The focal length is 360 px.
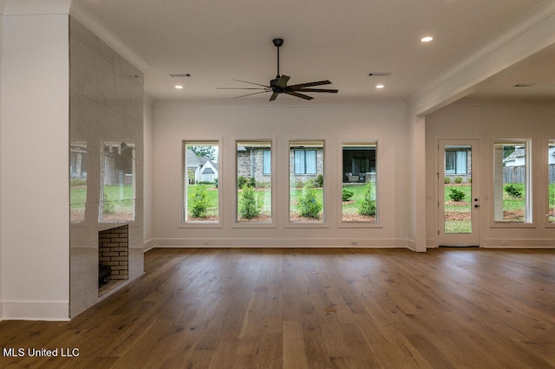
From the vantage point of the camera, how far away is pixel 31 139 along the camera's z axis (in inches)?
138

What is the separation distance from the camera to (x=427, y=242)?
25.1ft

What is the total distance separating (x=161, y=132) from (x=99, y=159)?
3.85 metres

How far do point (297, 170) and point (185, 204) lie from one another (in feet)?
8.52

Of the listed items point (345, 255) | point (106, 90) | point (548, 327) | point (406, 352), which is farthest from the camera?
point (345, 255)

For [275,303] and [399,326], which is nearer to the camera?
[399,326]

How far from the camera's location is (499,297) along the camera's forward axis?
4.19 m

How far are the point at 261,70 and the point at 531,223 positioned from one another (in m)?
6.63

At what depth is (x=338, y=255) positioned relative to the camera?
269 inches

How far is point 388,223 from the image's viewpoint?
7727 millimetres

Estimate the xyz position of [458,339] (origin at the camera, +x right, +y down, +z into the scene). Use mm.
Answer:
(1525, 1313, 3006)

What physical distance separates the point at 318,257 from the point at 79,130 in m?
4.48

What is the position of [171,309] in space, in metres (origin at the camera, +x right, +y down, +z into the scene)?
(-1.12, 1.32, 3.76)

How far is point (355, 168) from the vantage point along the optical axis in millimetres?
7867

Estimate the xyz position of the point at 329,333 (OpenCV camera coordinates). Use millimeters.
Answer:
(460, 1311, 3123)

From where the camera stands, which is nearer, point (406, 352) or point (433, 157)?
point (406, 352)

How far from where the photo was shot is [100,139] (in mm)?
4055

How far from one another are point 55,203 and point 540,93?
836cm

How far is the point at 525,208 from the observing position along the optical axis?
7.79 m

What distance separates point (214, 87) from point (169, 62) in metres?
1.36

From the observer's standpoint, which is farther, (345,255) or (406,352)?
(345,255)

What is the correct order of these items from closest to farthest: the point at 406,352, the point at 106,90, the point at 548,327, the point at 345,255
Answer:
the point at 406,352 → the point at 548,327 → the point at 106,90 → the point at 345,255

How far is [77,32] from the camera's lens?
12.1ft
